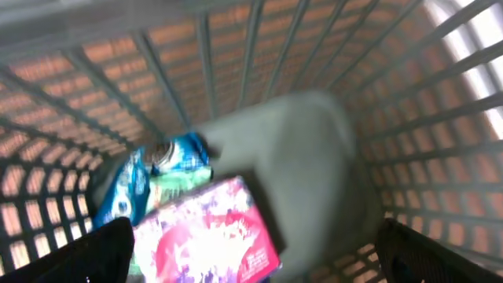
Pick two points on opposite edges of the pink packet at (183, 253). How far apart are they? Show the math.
Real size: about 13.2 cm
Opposite edges: (140, 271), (262, 221)
Apparent size = sqrt((262 - 140)^2 + (271 - 221)^2) = 132 px
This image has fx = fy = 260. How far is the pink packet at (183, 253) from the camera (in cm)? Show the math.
Depth = focal length * real size / apparent size = 260 * 13.2 / 132 = 26.0 cm
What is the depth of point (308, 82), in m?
0.348
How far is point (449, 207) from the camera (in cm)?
26.6
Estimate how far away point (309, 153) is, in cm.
36.8
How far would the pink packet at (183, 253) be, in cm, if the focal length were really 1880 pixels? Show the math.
Depth = focal length * real size / apparent size = 1880 * 13.2 / 132 = 188.0 cm
